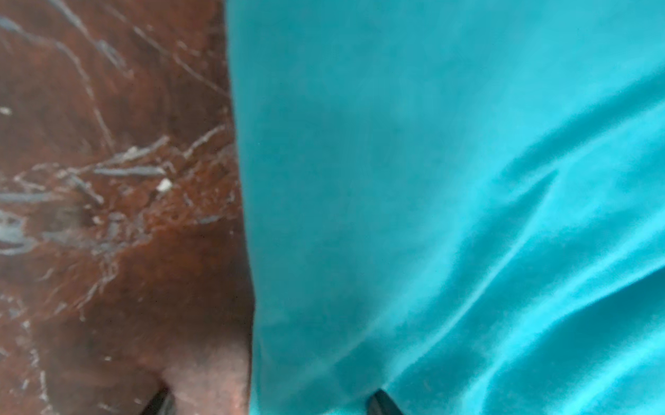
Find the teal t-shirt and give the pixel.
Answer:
(506, 139)

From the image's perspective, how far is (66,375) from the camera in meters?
0.075

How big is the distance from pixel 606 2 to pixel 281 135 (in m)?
0.064

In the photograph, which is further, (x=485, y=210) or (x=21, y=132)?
(x=485, y=210)

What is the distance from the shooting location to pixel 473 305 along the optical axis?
0.336ft

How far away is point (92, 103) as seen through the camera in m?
0.056

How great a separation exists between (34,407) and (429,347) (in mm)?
102

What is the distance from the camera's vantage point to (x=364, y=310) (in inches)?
3.62

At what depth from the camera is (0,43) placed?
0.048 meters

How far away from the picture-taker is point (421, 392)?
11.0 cm

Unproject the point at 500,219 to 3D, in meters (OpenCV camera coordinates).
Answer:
(0.038, 0.003, 0.091)

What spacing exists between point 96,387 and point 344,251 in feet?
0.226

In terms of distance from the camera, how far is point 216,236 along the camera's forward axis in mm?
75

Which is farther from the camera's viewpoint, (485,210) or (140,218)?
(485,210)

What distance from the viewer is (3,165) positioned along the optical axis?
0.179 ft

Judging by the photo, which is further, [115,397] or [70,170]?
[115,397]

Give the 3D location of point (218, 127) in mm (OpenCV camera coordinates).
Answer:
(-22, -14, 66)

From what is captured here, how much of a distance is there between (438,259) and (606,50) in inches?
1.95
